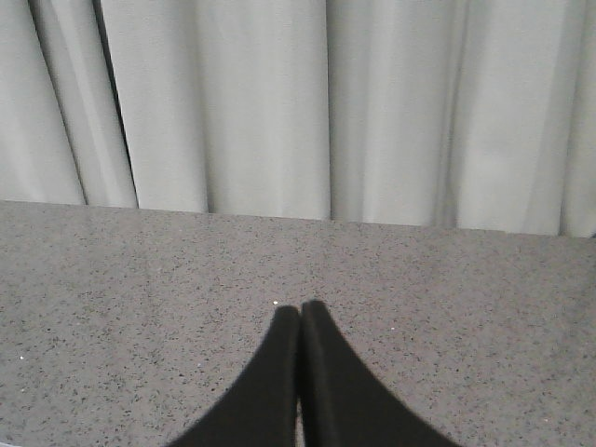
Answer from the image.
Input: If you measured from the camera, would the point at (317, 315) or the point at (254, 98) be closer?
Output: the point at (317, 315)
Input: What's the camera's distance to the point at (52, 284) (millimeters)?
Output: 477 mm
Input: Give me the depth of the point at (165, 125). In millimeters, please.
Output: 568 mm
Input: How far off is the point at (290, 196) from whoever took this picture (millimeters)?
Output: 600 mm
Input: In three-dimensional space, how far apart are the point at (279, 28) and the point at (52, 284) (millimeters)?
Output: 365 mm
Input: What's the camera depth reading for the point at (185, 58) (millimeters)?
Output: 542 mm
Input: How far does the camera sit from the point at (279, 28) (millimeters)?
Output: 507 mm
